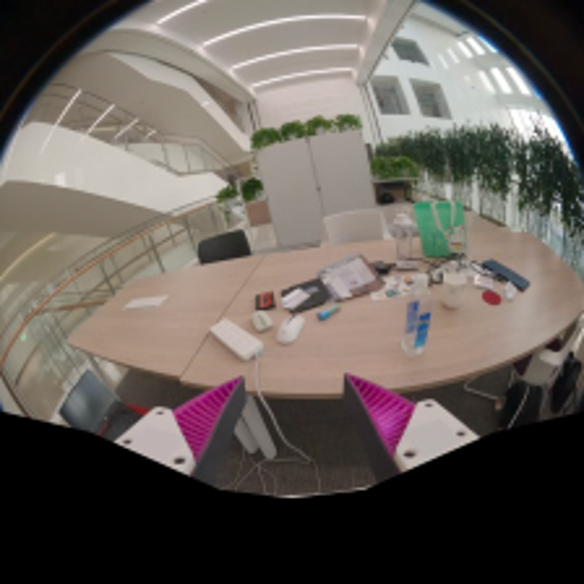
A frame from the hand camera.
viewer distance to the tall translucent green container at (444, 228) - 84.4cm
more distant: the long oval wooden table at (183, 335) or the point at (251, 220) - The point at (251, 220)
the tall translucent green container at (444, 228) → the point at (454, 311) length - 46.8cm
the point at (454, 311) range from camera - 59.0cm
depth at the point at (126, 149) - 248.2cm
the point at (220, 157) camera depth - 585.5cm
